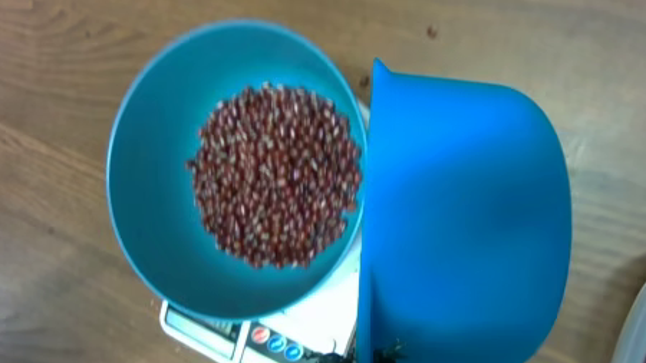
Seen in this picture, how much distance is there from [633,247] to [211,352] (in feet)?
1.003

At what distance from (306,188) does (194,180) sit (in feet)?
0.287

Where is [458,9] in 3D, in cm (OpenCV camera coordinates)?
(9.5, -12.0, 32.4)

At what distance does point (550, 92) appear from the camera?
296mm

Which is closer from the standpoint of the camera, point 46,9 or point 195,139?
point 195,139

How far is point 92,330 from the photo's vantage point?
423 mm

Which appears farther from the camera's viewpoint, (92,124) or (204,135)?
(92,124)

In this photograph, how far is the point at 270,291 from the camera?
0.290m

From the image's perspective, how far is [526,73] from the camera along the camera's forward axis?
303 millimetres

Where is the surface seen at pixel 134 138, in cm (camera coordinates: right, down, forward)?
(-11.6, -2.6, 30.3)

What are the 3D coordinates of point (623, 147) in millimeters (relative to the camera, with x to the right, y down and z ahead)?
(190, -22, 277)

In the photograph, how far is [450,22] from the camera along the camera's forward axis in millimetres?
325

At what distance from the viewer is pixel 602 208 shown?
278 millimetres

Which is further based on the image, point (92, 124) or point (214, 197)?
point (92, 124)

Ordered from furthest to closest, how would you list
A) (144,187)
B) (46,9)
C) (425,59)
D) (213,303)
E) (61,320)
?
(46,9) → (61,320) → (425,59) → (144,187) → (213,303)

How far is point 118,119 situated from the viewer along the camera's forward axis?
0.293 m

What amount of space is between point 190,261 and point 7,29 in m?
0.347

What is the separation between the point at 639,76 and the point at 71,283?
0.480 m

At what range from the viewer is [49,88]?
46.3cm

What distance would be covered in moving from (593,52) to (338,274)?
222 millimetres

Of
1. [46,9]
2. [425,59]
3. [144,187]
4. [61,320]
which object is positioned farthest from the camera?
[46,9]

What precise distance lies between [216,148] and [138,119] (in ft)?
0.164

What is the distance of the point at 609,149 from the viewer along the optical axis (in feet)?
0.918
